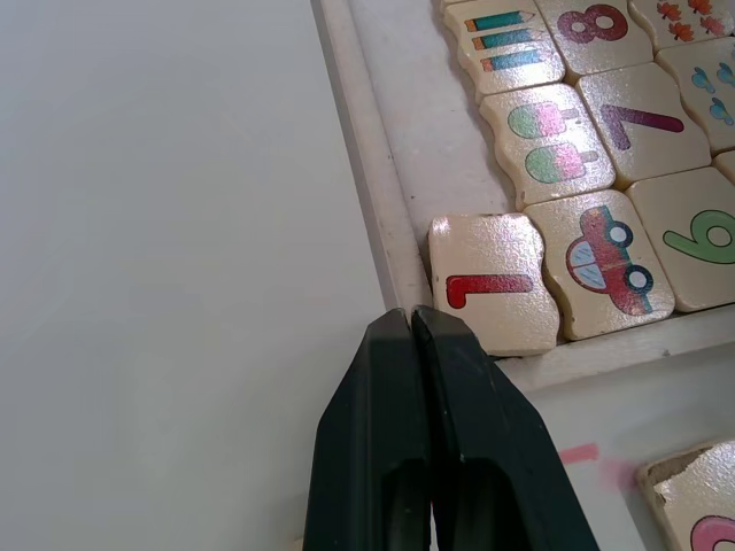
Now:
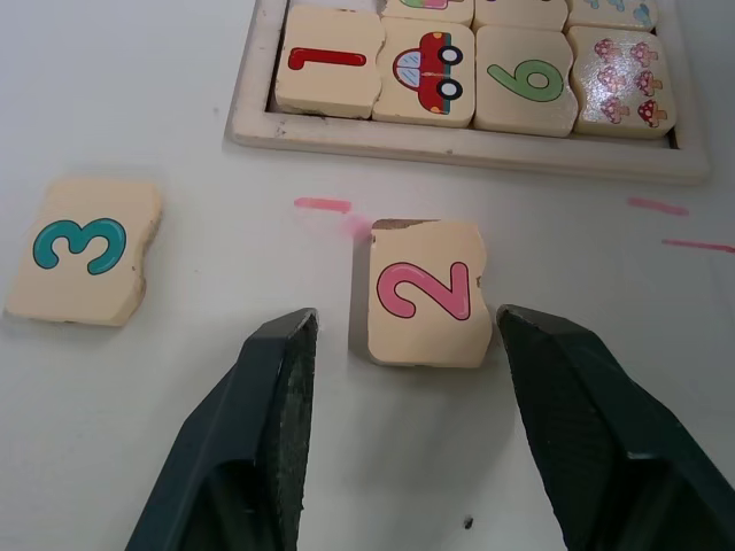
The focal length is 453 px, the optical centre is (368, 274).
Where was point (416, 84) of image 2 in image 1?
[602, 284]
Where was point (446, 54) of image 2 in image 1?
[614, 234]
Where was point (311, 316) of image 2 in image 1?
out of view
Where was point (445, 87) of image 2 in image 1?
[632, 278]
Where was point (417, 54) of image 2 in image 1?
[585, 245]
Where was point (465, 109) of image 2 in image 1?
[665, 298]
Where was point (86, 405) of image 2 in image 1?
out of view
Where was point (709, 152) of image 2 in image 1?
out of view
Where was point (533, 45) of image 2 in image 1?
[693, 191]
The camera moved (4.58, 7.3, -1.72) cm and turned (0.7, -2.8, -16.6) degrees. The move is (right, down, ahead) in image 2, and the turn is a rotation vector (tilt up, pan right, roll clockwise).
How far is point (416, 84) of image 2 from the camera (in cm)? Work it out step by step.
Match in image 1: (602, 284)
Lens distortion: small
With the camera's turn undone = (602, 284) rotated by (-0.7, 2.8, 16.6) degrees = (617, 361)
Parallax in y = 361 − 84 = 277 px
Pixels from centre = 361 − 274 = 87 px
Depth = (focal length × move down − pixels from centre × move ahead) / parallax = (453 × 7.3 − 87 × (-1.72)) / 277 = (3306.9 − (-149.64)) / 277 = 3456.54 / 277 = 12.5 cm
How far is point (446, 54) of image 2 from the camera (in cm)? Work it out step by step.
Match in image 1: (614, 234)
Lens distortion: small
With the camera's turn undone = (614, 234) rotated by (-0.7, 2.8, 16.6) degrees = (644, 316)
Parallax in y = 316 − 54 = 262 px
Pixels from centre = 316 − 274 = 42 px
Depth = (focal length × move down − pixels from centre × move ahead) / parallax = (453 × 7.3 − 42 × (-1.72)) / 262 = (3306.9 − (-72.24)) / 262 = 3379.14 / 262 = 12.9 cm
